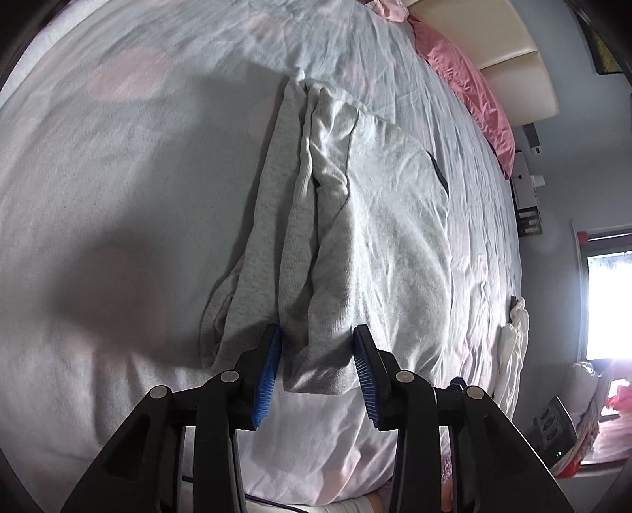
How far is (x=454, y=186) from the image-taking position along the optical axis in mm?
365

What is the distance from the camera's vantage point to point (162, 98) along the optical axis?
11.5 cm

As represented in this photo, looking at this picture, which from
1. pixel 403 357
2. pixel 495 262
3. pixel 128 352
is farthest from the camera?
pixel 495 262

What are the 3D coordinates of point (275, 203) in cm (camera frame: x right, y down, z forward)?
(-2.5, -3.9, 14.4)

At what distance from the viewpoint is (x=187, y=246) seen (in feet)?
0.411

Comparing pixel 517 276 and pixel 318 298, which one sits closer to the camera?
pixel 318 298

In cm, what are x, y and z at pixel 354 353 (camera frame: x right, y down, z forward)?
(1.9, 4.3, 11.4)

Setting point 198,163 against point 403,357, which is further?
point 403,357

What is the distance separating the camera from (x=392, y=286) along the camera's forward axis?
186mm

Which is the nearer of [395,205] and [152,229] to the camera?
[152,229]

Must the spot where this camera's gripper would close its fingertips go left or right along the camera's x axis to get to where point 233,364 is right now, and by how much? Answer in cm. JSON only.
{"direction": "left", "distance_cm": 4.4}

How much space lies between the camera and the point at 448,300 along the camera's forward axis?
0.716 ft

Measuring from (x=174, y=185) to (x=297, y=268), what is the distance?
91 millimetres

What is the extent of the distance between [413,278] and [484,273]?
333 millimetres

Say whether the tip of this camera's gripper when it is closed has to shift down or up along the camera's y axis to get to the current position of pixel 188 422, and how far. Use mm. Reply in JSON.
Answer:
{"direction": "down", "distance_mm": 19}

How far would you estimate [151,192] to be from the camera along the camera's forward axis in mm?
114

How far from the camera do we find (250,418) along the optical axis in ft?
0.208

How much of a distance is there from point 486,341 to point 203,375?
1.672 feet

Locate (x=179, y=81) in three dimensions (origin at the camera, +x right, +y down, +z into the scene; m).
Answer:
(-0.105, -0.141, 0.122)

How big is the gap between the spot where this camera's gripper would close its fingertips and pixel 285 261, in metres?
0.041

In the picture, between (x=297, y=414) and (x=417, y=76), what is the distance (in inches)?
24.79

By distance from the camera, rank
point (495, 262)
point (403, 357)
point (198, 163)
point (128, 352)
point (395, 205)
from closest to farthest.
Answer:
point (128, 352) → point (198, 163) → point (403, 357) → point (395, 205) → point (495, 262)

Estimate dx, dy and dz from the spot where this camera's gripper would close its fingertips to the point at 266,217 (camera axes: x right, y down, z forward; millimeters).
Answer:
(-29, -64, 10)

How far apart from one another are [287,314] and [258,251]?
38 millimetres

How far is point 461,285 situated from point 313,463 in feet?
1.045

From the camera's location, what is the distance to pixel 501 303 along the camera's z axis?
0.487 metres

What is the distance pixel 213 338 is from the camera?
12.8 centimetres
